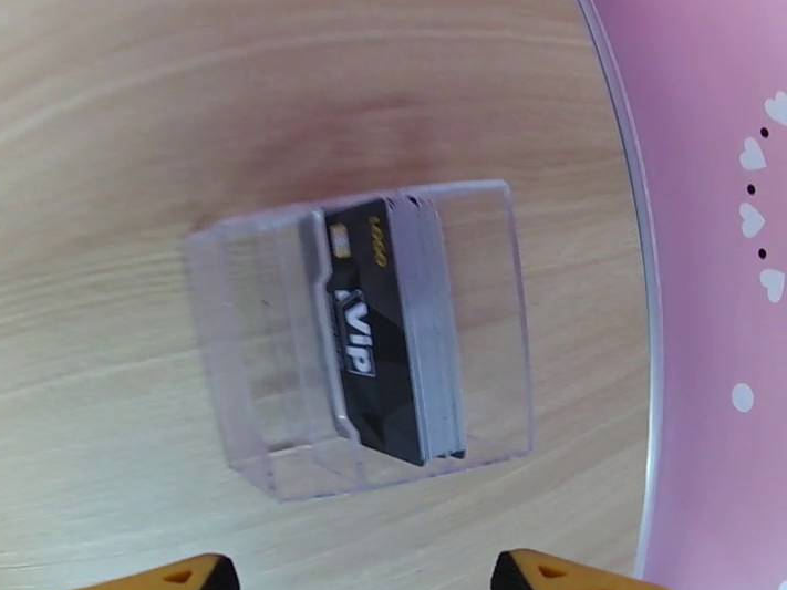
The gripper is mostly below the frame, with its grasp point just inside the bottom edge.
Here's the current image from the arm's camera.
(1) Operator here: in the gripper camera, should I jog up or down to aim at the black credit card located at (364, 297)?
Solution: up
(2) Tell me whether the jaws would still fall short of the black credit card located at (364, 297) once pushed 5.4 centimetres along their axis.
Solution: yes
